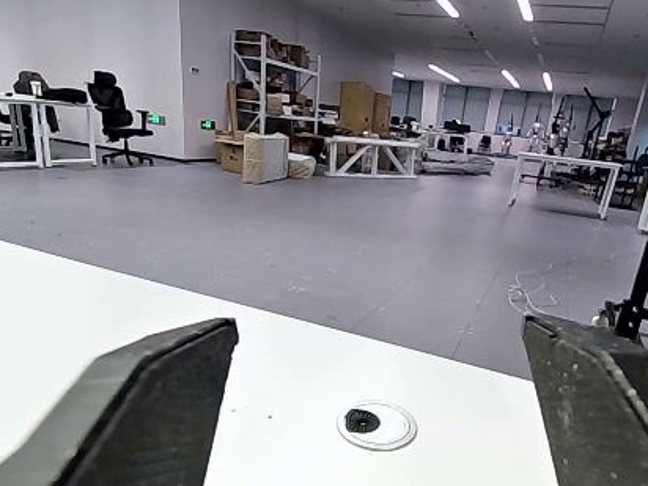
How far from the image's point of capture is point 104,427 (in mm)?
59

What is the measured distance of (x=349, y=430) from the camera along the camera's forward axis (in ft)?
1.077

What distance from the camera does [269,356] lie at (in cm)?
42.8

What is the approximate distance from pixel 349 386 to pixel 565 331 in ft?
1.065

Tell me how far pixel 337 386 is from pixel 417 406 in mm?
68

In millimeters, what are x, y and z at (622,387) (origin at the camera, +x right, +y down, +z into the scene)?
(40, 19, 59)

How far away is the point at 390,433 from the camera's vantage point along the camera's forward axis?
326 millimetres

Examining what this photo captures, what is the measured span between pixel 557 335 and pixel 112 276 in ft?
1.975

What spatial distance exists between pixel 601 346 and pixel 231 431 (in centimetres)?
29.8

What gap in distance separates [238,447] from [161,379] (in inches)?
10.41

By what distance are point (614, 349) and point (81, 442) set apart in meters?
0.072

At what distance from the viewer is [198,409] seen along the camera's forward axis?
0.272 ft

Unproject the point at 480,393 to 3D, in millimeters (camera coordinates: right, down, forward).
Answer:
(133, 128, 383)

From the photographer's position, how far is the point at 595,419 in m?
0.064

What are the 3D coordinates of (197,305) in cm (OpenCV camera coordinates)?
(-13.7, 6.9, 52.8)

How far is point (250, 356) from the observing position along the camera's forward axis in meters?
0.427

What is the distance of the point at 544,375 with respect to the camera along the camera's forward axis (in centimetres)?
8.2

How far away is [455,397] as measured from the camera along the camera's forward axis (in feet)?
1.233
